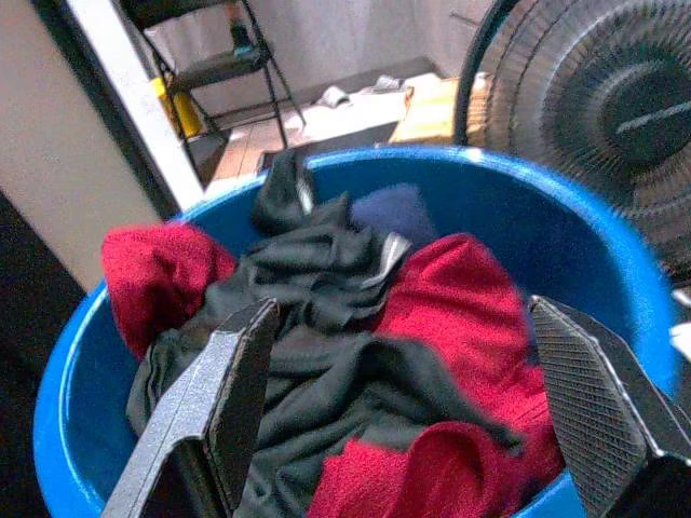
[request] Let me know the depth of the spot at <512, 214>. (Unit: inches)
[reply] ~11.4in
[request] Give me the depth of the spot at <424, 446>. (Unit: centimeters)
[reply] ~14.9cm
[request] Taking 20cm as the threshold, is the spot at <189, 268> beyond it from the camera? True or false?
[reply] True
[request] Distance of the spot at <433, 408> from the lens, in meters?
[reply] ~0.174m
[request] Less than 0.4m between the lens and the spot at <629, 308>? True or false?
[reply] True
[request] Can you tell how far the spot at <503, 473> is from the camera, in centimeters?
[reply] ~14.8cm
